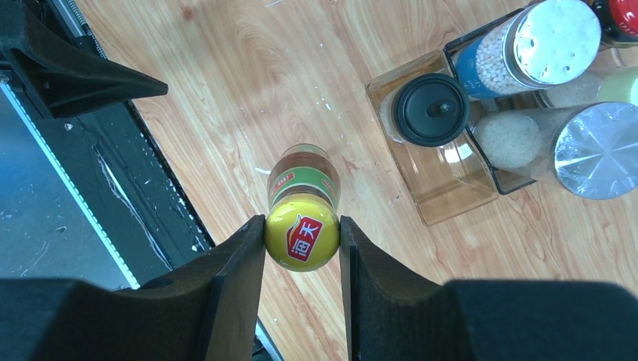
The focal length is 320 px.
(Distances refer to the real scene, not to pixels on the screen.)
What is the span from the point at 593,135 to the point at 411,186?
0.192m

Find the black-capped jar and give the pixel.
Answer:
[432,109]

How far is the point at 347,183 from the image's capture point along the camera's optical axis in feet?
1.304

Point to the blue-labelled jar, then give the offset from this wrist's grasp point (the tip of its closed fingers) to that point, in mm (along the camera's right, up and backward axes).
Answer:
(519, 44), offset (144, 110, -69)

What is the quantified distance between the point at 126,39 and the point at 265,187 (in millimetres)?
244

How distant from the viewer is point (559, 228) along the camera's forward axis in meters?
0.389

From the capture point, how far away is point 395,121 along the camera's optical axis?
0.913 ft

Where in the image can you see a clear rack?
(451, 192)

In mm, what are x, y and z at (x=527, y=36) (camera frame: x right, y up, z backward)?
(143, 96, -216)

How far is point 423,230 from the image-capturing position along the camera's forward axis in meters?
0.401

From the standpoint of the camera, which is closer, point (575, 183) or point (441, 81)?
point (575, 183)

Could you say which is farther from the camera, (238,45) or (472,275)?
(472,275)

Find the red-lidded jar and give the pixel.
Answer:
[620,13]

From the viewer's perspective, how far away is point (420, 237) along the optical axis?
0.403 meters

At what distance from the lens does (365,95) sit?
1.244ft

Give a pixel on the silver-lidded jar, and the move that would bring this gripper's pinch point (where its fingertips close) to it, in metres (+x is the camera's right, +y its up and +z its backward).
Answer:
(593, 150), offset (0.198, 0.039, -0.072)

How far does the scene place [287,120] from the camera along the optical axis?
390 mm

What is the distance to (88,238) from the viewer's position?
43.1 cm

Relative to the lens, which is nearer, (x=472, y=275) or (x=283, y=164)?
(x=283, y=164)

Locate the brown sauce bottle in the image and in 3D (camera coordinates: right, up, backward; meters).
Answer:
(302, 174), at (-0.007, 0.002, -0.176)

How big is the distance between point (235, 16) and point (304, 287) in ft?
1.129

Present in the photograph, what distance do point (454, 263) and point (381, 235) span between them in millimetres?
100

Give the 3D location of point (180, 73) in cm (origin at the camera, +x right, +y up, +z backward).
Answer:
(-16.4, 12.7, -38.9)
